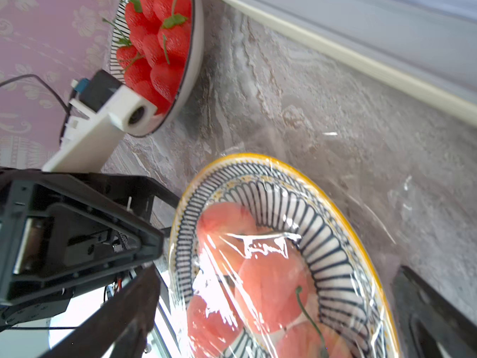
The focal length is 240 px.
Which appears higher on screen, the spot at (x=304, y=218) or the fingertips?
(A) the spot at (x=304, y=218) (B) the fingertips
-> A
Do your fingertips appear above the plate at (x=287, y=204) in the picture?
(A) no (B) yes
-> A
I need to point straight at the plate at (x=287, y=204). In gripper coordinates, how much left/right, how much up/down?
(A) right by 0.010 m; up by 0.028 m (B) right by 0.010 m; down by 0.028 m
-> B
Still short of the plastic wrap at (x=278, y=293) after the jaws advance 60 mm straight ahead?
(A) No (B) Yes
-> A
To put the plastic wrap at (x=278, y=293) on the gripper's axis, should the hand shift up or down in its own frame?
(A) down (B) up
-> A
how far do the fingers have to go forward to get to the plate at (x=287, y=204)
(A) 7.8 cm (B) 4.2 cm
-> A
